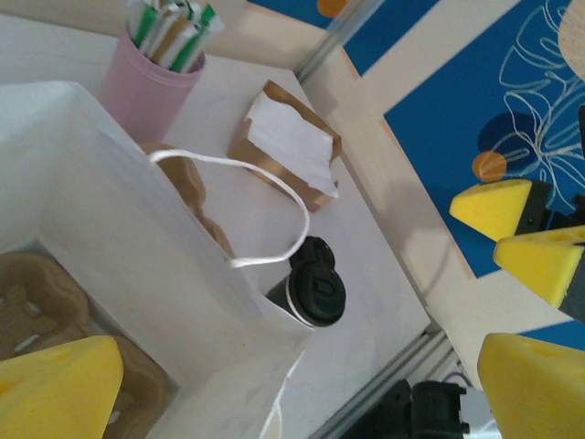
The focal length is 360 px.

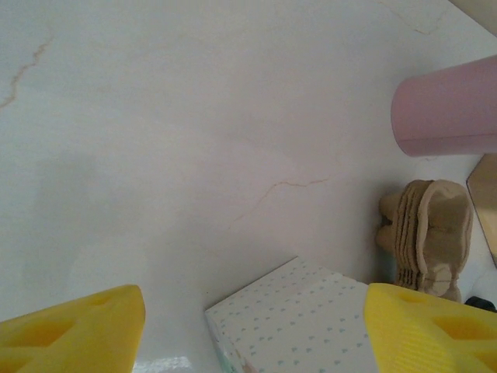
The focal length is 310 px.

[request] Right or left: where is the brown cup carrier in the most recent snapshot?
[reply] right
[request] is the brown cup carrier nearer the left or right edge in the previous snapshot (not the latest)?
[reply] left
